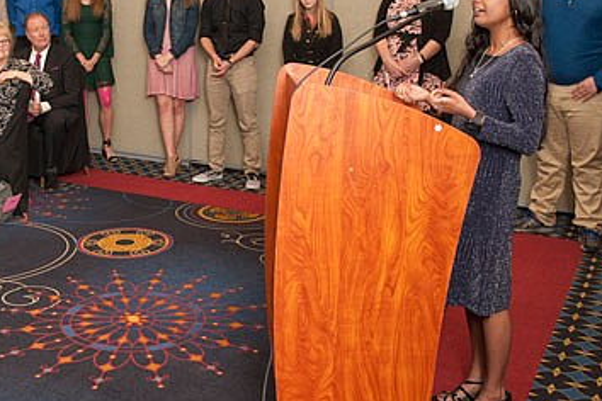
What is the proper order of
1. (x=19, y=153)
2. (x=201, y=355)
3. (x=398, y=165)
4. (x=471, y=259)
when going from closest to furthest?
(x=398, y=165) → (x=471, y=259) → (x=201, y=355) → (x=19, y=153)

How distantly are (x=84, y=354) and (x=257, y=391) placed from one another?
0.78 meters

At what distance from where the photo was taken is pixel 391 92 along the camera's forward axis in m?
2.47

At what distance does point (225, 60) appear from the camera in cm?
623

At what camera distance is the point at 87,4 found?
669cm

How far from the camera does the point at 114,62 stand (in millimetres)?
7175

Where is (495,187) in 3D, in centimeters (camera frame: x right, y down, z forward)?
(63, -4, 261)

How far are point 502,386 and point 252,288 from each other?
4.93ft

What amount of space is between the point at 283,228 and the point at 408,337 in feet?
1.67

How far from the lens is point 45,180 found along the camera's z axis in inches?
234

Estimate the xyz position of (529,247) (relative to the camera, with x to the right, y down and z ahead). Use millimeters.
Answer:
(1390, 283, 4944)

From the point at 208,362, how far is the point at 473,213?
127 cm

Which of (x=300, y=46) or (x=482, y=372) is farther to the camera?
(x=300, y=46)

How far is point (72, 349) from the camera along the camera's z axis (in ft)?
10.6

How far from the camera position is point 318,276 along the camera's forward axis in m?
2.26

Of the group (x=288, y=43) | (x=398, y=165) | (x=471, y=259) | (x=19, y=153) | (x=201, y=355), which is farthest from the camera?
(x=288, y=43)

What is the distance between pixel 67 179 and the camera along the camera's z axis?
20.7ft

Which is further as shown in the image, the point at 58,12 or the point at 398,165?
the point at 58,12

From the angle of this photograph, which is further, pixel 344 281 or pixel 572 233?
pixel 572 233

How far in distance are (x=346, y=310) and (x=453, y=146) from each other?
564mm

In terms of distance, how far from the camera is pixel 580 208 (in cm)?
512

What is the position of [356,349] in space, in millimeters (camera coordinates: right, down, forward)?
(158, 440, 2323)

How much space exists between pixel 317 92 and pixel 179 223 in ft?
10.4
